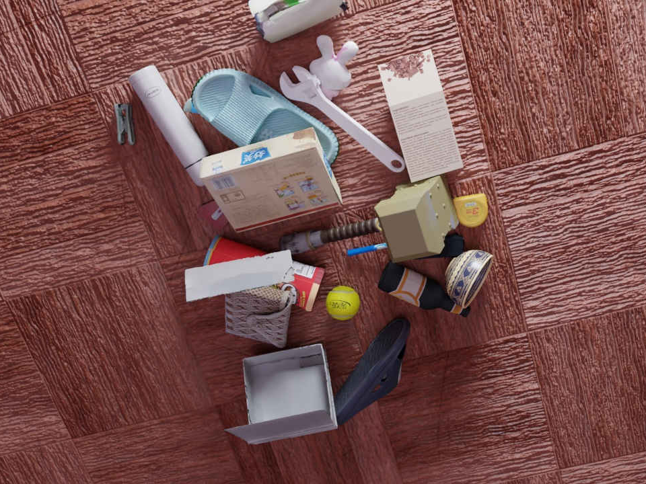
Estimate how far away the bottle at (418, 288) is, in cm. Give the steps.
Opposite edges: (381, 274), (469, 312)
Physical size parallel to the image plane ≈ 18.5 cm
Size in pixels = √((469 − 381)² + (312 − 274)²) = 96 px
Focal length ≈ 620 px
Distance from the camera = focal length × physical size / size in pixels = 620 × 18.5 / 96 = 119.5 cm
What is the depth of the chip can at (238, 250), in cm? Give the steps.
Opposite edges: (206, 252), (318, 289)
Physical size parallel to the image plane ≈ 22.3 cm
Size in pixels = √((318 − 206)² + (289 − 252)²) = 118 px
Distance from the camera = focal length × physical size / size in pixels = 620 × 22.3 / 118 = 117.2 cm
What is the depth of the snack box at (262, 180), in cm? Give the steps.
Opposite edges: (212, 198), (330, 166)
Physical size parallel to the image plane ≈ 21.6 cm
Size in pixels = √((330 − 212)² + (198 − 166)²) = 122 px
Distance from the camera = focal length × physical size / size in pixels = 620 × 21.6 / 122 = 109.8 cm
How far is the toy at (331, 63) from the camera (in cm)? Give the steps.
Opposite edges: (346, 42), (331, 99)
Physical size parallel to the image plane ≈ 10.3 cm
Size in pixels = √((346 − 331)² + (99 − 42)²) = 59 px
Distance from the camera = focal length × physical size / size in pixels = 620 × 10.3 / 59 = 108.2 cm
